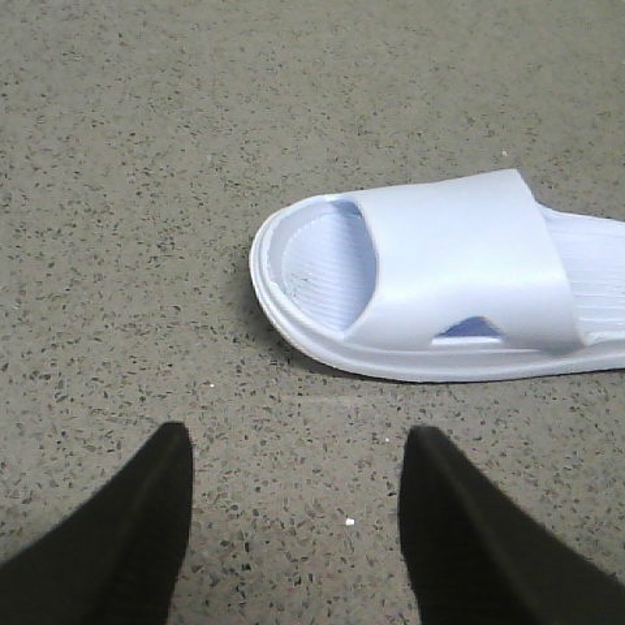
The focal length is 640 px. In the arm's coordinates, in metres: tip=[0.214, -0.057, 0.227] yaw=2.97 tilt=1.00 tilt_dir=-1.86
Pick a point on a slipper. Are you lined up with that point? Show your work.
Slipper: at (451, 280)
Going straight down, the gripper lands at: (217, 600)
Error right in the picture: about 0.078 m
Error up in the picture: about 0.113 m
Picture right, in the arm's axes = (cos(yaw), sin(yaw)) = (cos(2.97), sin(2.97)) = (-0.985, 0.171)
Picture up, in the arm's axes = (-sin(yaw), cos(yaw)) = (-0.171, -0.985)
Move = error right * picture right + error up * picture up = 0.078 * (-0.985, 0.171) + 0.113 * (-0.171, -0.985) = (-0.096, -0.098) m
Target = tip + move = (0.214, -0.057) + (-0.096, -0.098) = (0.118, -0.155) m
Distance to move = sqrt((-0.096)^2 + (-0.098)^2) = 0.137 m
Lined up (within 0.02 m)? 0.137 >= 0.02, so no
